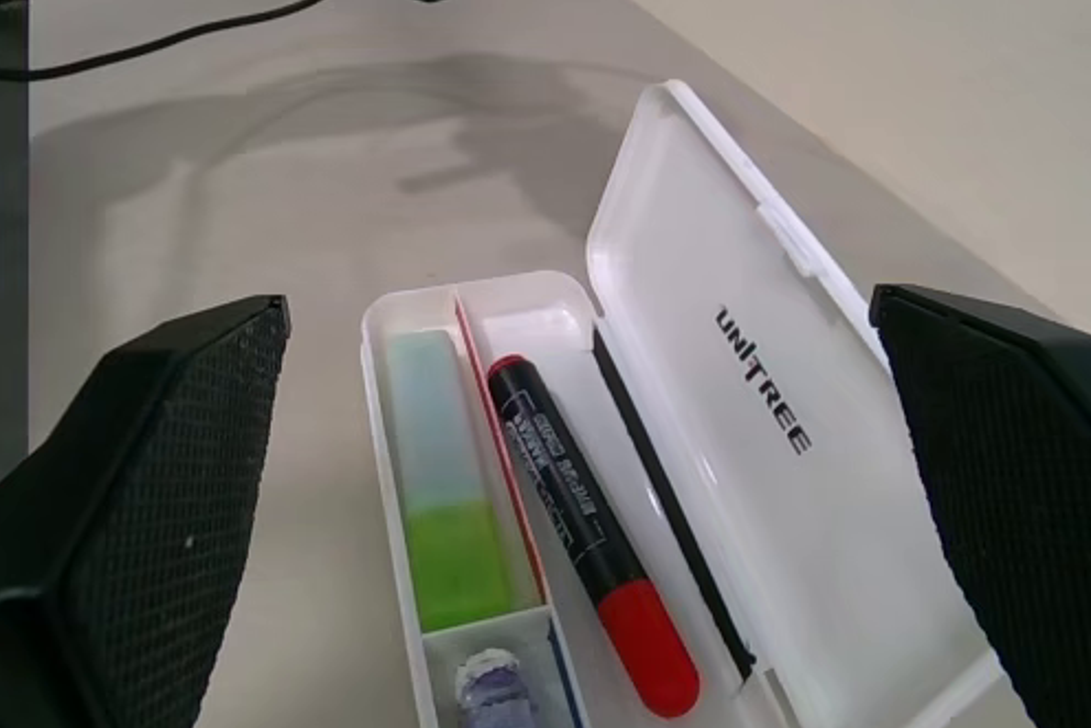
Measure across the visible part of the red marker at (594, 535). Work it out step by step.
Real size ≈ 1.6 cm
Edges: (568, 549), (617, 524)
Size in the image = √((617 - 568)² + (549 - 524)²) = 55 px
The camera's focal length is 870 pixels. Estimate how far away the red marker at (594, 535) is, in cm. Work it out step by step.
Distance = focal length × real size / size in the image = 870 × 1.6 / 55 = 25.3 cm
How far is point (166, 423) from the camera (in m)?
0.068
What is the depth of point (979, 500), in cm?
7.9
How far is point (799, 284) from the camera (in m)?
0.237
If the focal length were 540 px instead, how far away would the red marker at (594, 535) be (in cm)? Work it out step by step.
Distance = focal length × real size / size in the image = 540 × 1.6 / 55 = 15.7 cm
